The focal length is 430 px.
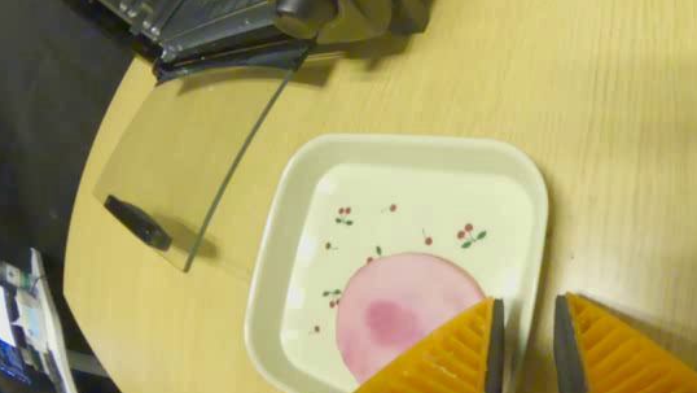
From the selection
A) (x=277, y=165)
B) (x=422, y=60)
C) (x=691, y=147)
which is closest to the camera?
(x=691, y=147)

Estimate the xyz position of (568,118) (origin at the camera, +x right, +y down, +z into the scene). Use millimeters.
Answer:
(92, -37, 154)

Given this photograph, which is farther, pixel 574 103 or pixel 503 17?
pixel 503 17

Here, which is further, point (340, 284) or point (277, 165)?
point (277, 165)

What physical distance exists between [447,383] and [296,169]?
6.14 inches

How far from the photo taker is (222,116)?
35.1 cm

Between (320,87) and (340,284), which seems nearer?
(340,284)

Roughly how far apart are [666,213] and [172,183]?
38.9 cm

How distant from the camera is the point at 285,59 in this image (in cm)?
26.9

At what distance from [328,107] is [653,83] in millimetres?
188

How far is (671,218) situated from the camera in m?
0.12

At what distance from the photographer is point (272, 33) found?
0.918 ft

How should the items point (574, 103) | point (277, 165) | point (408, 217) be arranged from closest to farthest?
1. point (574, 103)
2. point (408, 217)
3. point (277, 165)

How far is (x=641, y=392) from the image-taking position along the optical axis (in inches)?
2.73

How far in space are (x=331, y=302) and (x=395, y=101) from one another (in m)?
0.12

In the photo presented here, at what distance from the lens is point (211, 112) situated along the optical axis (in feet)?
1.21

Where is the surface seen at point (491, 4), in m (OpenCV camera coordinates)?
(0.075, -0.125, 0.204)

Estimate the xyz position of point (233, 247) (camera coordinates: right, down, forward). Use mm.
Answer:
(-81, 40, 277)

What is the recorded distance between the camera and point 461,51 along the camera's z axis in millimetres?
205

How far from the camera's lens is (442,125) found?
196 millimetres

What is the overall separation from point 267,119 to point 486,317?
226 millimetres

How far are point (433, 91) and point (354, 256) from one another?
0.338 ft

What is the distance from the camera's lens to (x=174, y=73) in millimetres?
412
